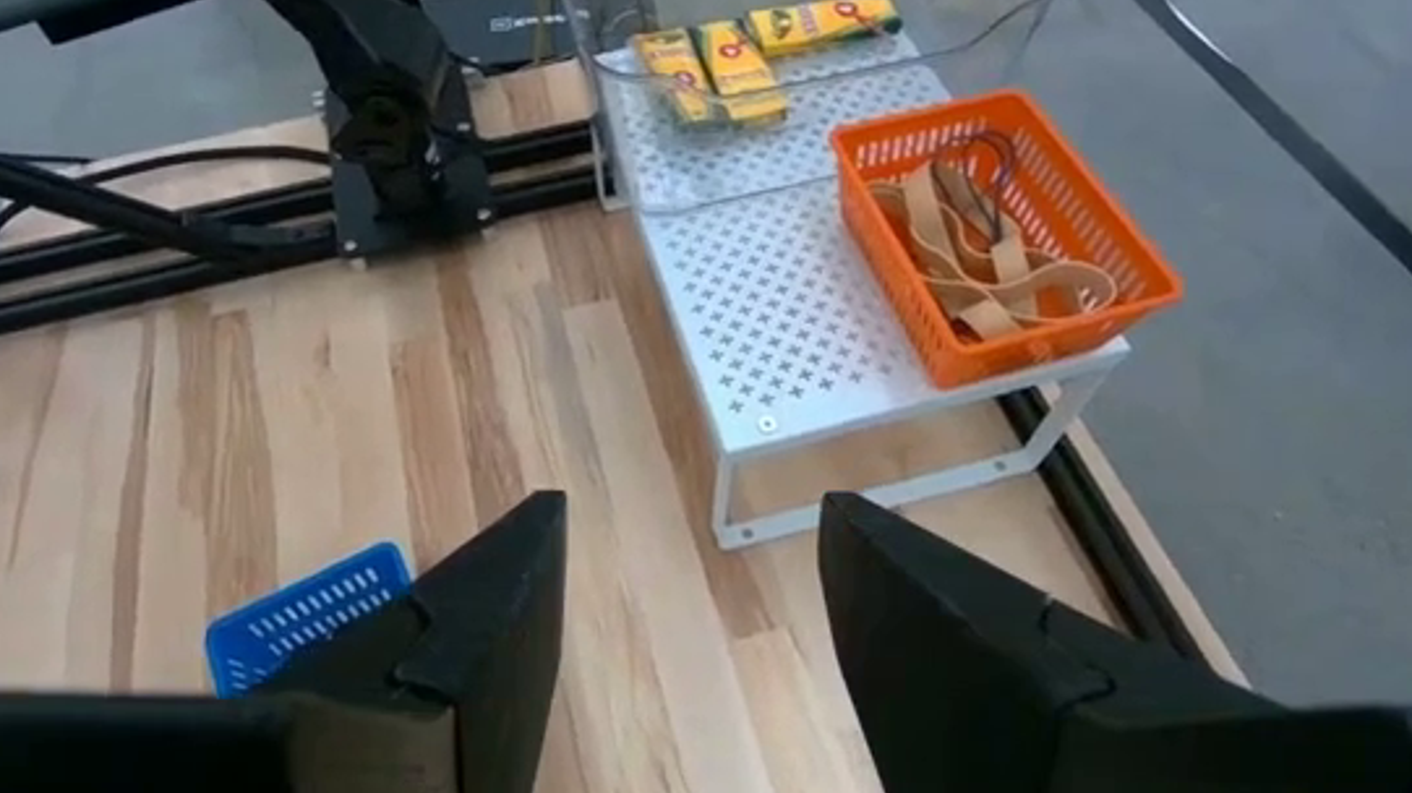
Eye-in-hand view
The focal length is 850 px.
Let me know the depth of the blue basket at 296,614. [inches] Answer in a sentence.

The distance from the camera to the blue basket at 296,614 is 19.1 in.

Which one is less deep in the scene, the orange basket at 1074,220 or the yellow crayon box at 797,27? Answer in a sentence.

Between the orange basket at 1074,220 and the yellow crayon box at 797,27, the one more in the foreground is the orange basket.

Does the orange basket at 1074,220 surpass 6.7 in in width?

no

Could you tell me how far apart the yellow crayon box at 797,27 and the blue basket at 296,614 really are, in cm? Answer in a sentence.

A string stretched from the yellow crayon box at 797,27 to the blue basket at 296,614 would measure 49.5 cm.

